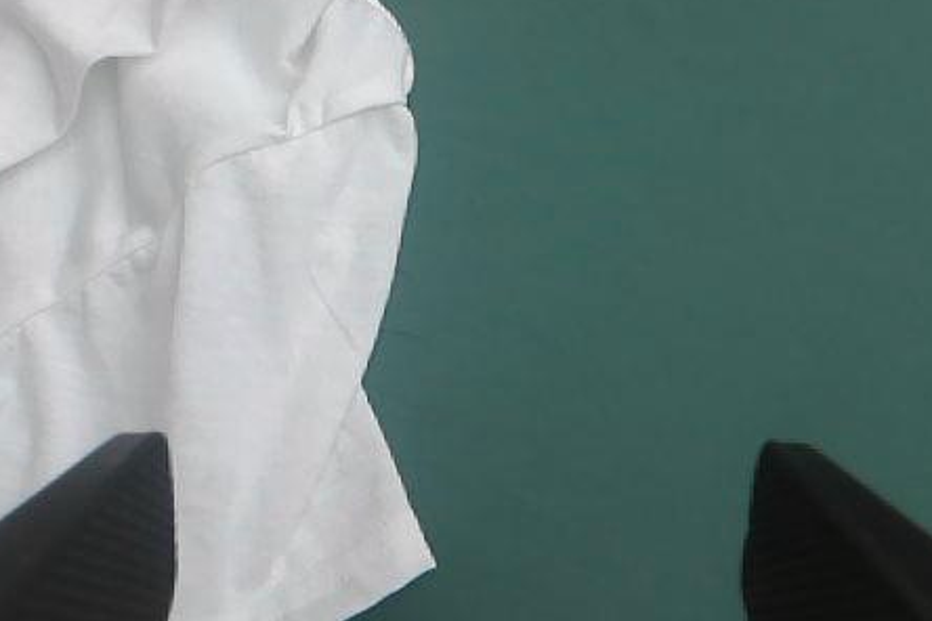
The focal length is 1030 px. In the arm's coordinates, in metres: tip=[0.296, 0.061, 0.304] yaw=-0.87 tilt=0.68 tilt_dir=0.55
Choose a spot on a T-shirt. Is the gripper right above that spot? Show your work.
T-shirt: pixel (99, 99)
Going straight down, the gripper lands at: (363, 549)
Gap right in the image ≈ -0.099 m
Gap up in the image ≈ 0.146 m
Image right, in the arm's axes = (cos(yaw), sin(yaw)) = (cos(-0.87), sin(-0.87)) = (0.645, -0.764)
Image up, in the arm's axes = (-sin(yaw), cos(yaw)) = (0.764, 0.645)
Move = gap right * image right + gap up * image up = -0.099 * (0.645, -0.764) + 0.146 * (0.764, 0.645) = (0.048, 0.170) m
New position = tip + move = (0.296, 0.061) + (0.048, 0.170) = (0.344, 0.231) m
Distance to move = sqrt(0.048^2 + 0.170^2) = 0.177 m
Lined up (within 0.02 m)? 0.177 >= 0.02, so no
